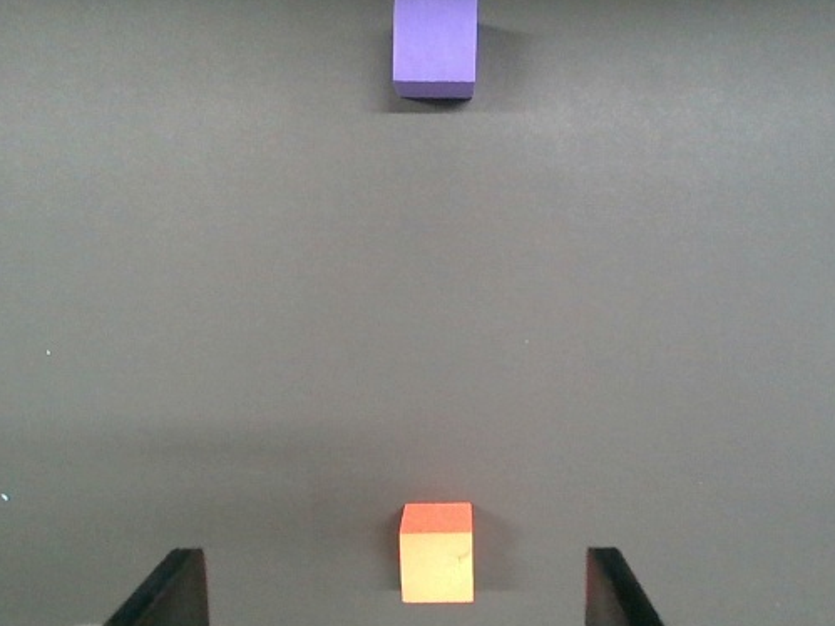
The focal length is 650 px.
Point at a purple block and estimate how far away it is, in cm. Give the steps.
Location: (434, 29)
Edge pixels: (394, 46), (476, 46)
Span in the image = 476 - 394 = 82 px
Real span ≈ 6.1 cm
Depth = focal length * real span / span in the image = 650 * 6.1 / 82 = 48.4 cm
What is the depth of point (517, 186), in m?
0.542
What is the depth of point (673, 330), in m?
0.554
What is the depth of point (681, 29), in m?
0.518
